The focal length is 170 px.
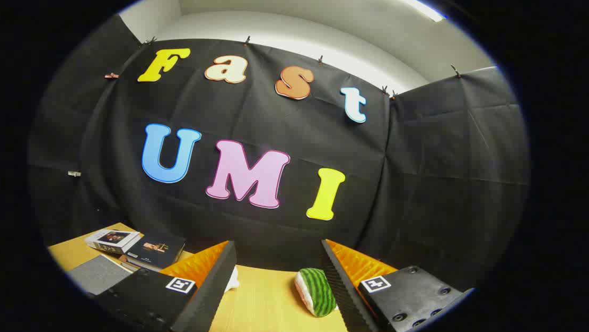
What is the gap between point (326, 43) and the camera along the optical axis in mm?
1097

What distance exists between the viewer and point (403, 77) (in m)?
1.332

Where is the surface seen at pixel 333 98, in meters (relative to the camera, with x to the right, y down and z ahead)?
(0.245, -0.474, 0.972)

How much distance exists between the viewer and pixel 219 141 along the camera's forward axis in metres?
0.764

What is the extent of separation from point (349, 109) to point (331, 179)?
20.04 inches

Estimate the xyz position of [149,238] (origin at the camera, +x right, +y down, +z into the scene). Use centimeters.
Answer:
(-54.3, 31.2, 43.0)

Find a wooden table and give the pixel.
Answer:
[261, 303]

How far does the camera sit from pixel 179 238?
535mm

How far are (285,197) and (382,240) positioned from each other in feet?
2.280

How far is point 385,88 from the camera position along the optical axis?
1162 mm

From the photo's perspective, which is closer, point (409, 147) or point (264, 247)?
point (264, 247)

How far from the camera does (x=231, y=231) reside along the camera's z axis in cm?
74.7

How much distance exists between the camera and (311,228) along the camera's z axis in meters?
0.866

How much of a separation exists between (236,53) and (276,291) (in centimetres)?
141.2

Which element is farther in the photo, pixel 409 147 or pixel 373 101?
pixel 373 101

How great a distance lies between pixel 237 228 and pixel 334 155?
0.663m

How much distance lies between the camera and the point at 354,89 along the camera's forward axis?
102.7cm
